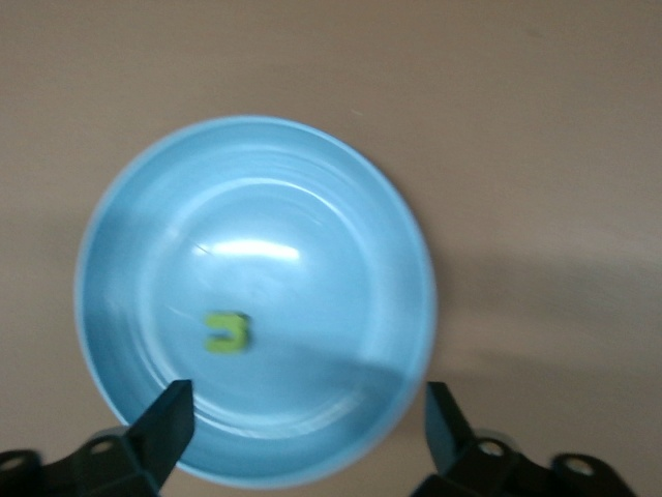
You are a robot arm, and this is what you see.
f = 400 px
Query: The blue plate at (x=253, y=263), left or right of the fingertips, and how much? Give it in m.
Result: My estimate is 0.036 m to the left.
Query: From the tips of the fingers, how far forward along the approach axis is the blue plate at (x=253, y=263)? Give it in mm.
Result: Around 73 mm forward.
